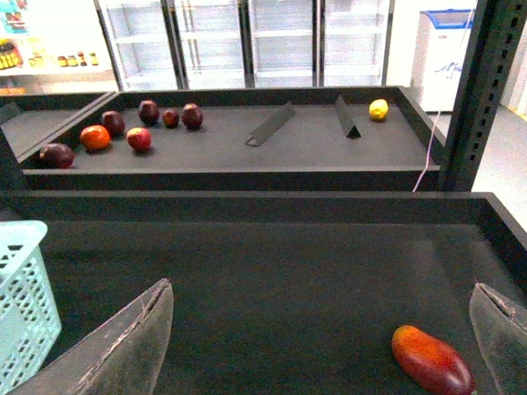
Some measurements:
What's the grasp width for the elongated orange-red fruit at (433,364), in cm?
6.8 cm
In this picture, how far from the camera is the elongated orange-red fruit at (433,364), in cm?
46.8 cm
